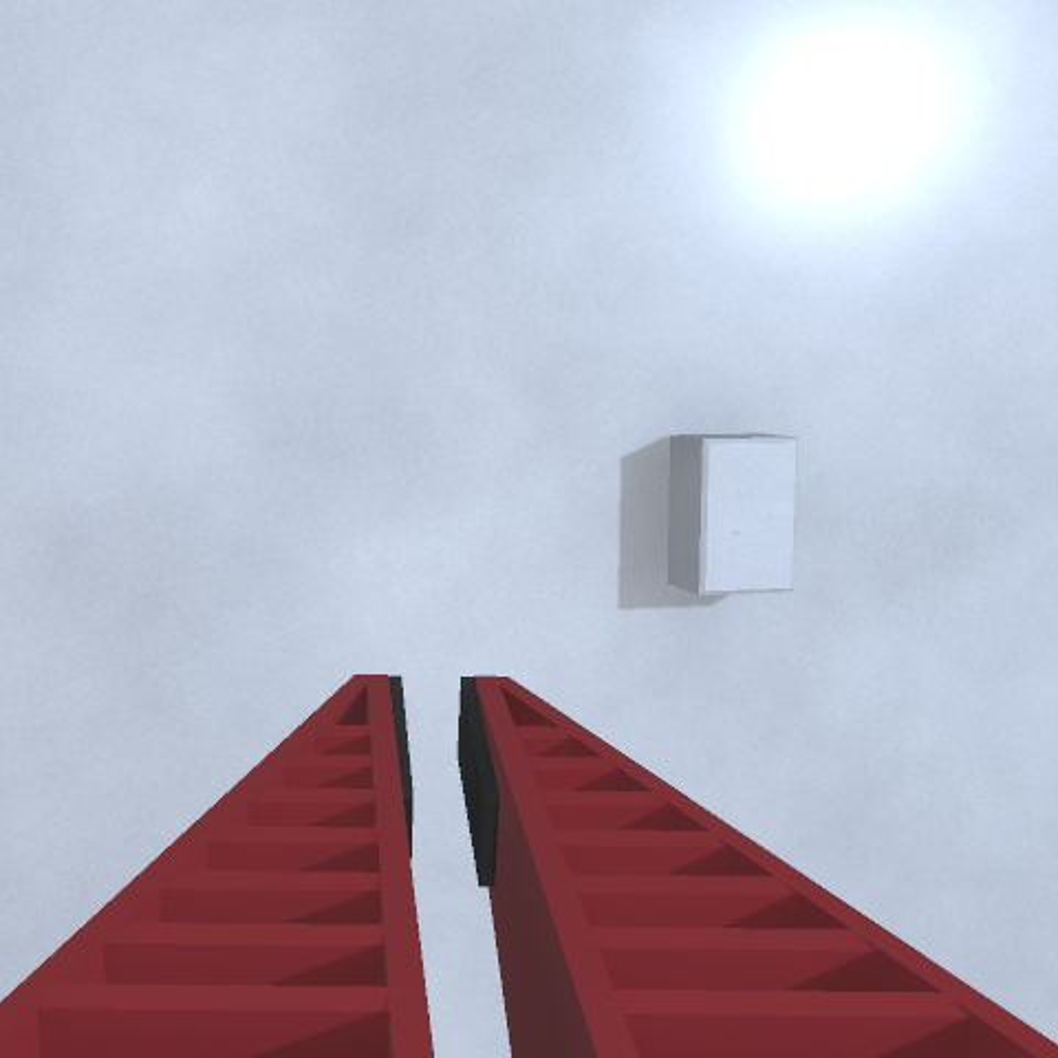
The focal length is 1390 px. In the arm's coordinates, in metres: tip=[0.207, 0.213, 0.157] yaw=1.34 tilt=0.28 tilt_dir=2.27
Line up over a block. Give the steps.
Block: pixel (732, 512)
Where the gripper would land: (285, 562)
Gap right in the image ≈ 0.078 m
Gap up in the image ≈ 0.010 m
Image right, in the arm's axes = (cos(yaw), sin(yaw)) = (cos(1.34), sin(1.34)) = (0.229, 0.973)
Image up, in the arm's axes = (-sin(yaw), cos(yaw)) = (-0.973, 0.229)
Move = gap right * image right + gap up * image up = 0.078 * (0.229, 0.973) + 0.010 * (-0.973, 0.229) = (0.008, 0.078) m
Target = tip + move = (0.207, 0.213) + (0.008, 0.078) = (0.215, 0.291) m
Length of the move = sqrt(0.008^2 + 0.078^2) = 0.078 m
Already lined up (within 0.02 m)? 0.078 >= 0.02, so no
